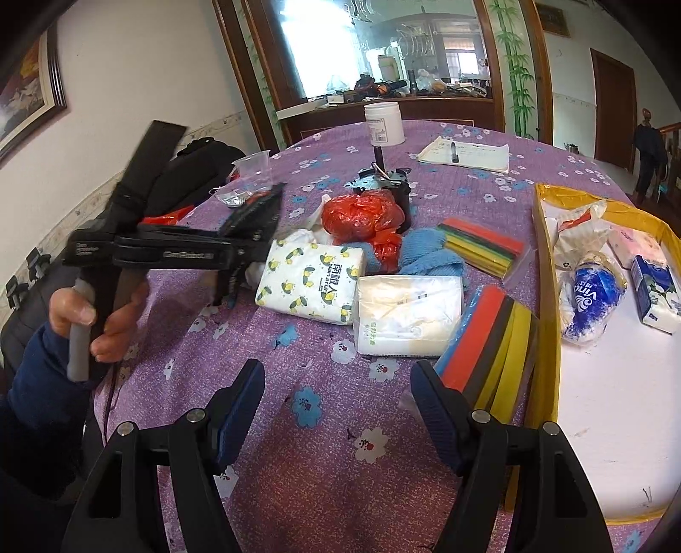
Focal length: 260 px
Determine whether point (451,449) is positioned at a distance of less than 0.15 m from the camera. Return a boolean.
Answer: True
Estimate depth: point (317,128). No need to be exact.
Answer: ~1.28 m
quick q: point (189,238) under 0.36 m from the cam? Return a boolean.
Answer: True
How far is point (144,195) from me, looking through this camera? No need to be exact.
Answer: ~0.13 m
